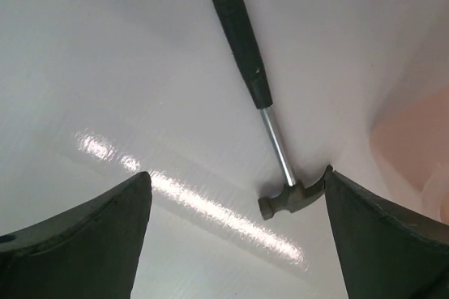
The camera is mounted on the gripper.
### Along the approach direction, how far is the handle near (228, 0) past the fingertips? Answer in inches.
4.2

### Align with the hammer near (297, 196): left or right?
right

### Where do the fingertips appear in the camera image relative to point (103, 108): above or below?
below

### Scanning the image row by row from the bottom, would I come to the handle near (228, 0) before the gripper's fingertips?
no

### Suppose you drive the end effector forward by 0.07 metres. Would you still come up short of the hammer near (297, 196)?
no

